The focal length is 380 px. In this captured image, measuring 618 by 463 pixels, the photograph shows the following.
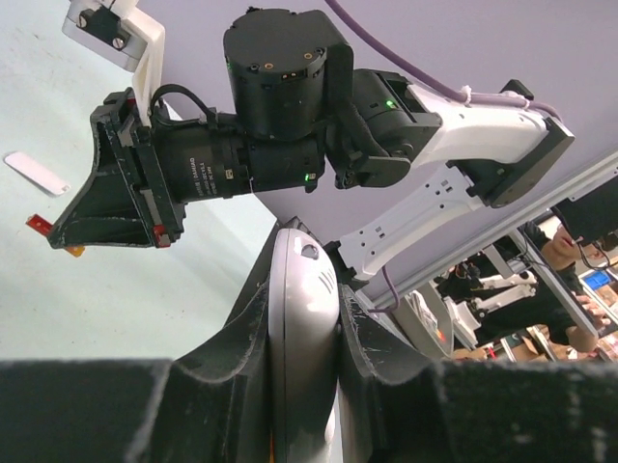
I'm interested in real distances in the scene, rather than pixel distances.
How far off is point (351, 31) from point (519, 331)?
130.5 centimetres

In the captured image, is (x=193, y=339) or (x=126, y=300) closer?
(x=126, y=300)

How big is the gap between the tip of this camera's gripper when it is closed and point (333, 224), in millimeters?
749

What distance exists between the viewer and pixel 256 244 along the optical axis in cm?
68.4

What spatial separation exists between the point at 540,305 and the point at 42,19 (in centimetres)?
155.8

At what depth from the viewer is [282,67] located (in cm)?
19.7

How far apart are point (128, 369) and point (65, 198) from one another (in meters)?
0.462

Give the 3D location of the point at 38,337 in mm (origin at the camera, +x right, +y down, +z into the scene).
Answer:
(-229, 86, 311)

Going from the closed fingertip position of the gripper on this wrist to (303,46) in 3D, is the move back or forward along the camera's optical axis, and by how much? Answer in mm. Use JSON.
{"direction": "forward", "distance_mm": 55}

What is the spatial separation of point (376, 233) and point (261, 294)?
0.406 m

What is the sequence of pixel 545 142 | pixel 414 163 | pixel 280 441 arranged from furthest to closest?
pixel 545 142 → pixel 414 163 → pixel 280 441

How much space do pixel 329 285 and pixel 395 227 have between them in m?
0.413

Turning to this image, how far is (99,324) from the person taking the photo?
360mm

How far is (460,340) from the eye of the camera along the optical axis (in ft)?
4.412

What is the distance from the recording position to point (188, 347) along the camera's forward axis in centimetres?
42.6

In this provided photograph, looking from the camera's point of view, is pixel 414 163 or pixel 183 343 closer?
pixel 414 163

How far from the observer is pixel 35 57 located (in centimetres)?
51.2

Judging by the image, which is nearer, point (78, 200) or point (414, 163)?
point (78, 200)

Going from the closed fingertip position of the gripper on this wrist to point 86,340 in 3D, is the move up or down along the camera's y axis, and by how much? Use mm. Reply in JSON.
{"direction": "down", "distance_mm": 80}

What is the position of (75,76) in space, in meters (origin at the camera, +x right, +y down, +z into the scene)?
(-0.351, -0.235, 0.554)

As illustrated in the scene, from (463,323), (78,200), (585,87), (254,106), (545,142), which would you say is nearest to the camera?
(254,106)

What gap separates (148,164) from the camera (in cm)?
23.5

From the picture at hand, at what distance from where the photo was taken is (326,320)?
101 mm

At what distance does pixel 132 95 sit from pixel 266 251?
46.9 centimetres

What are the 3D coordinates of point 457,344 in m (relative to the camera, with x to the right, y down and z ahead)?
(0.523, 0.399, 1.356)

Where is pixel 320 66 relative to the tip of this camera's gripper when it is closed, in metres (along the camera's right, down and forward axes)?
(0.006, -0.111, 0.058)

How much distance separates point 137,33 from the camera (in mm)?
208
